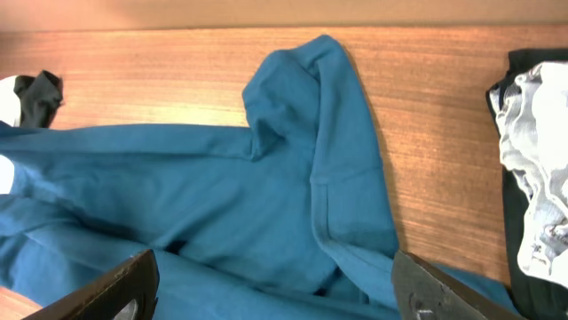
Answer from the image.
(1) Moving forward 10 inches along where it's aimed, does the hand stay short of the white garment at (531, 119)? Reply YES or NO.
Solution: NO
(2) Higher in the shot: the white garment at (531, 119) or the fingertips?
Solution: the white garment at (531, 119)
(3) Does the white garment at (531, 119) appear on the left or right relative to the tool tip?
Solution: right
